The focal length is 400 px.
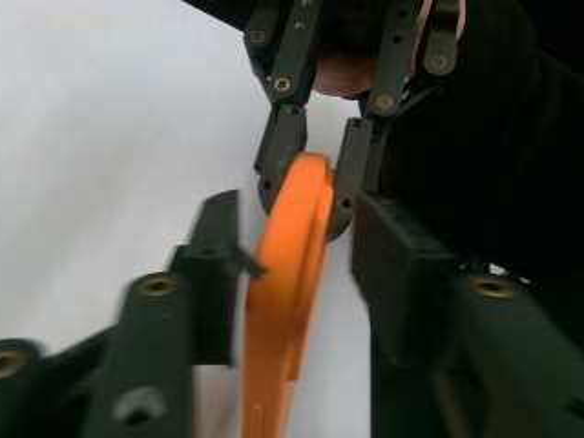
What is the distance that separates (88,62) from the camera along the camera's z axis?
33.0 centimetres

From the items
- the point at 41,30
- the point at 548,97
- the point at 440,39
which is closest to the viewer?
the point at 440,39

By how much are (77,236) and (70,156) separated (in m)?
0.067

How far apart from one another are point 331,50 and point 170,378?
0.163 metres

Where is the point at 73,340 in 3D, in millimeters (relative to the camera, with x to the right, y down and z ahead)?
(-122, 68, 210)

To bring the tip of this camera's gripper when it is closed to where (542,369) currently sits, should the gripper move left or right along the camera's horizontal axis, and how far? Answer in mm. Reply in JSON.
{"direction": "right", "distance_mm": 33}

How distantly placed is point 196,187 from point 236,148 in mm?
64

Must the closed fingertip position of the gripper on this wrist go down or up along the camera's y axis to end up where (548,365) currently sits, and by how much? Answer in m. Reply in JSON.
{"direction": "down", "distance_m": 0.018}

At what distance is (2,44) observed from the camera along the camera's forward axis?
29.6cm

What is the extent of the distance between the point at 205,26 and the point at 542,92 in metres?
0.339

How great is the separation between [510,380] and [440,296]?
0.98 inches

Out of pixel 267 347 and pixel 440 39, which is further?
pixel 440 39

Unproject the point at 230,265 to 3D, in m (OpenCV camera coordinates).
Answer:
(-0.012, 0.009, 0.078)

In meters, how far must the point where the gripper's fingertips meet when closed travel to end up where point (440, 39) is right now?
0.083

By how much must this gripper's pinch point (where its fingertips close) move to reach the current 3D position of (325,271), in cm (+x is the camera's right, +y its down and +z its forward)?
(2.7, 4.0, 21.5)

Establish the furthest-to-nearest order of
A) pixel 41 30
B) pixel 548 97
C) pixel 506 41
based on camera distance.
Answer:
pixel 41 30
pixel 548 97
pixel 506 41

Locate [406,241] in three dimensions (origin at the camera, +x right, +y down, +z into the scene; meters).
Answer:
(0.022, 0.005, 0.080)

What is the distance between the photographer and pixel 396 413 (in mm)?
289

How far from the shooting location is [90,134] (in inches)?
11.44

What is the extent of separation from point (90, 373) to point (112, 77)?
33.2 cm

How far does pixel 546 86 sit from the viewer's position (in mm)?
283

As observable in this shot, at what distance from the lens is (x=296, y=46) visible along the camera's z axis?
0.458 ft

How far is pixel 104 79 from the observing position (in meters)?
0.328

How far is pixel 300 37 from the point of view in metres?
0.141

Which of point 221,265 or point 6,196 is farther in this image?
point 6,196

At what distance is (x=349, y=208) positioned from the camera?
12.6cm

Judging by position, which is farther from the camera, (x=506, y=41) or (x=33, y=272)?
(x=506, y=41)
